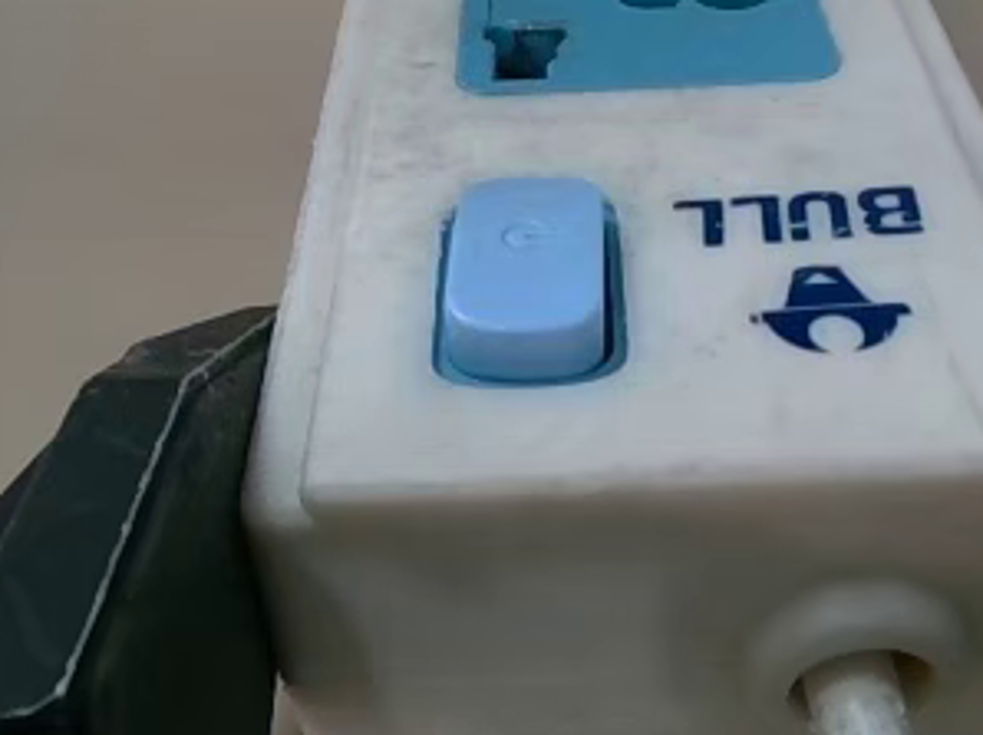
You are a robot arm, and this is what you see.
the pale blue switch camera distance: 0.083 m.
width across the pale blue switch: 0.011 m.
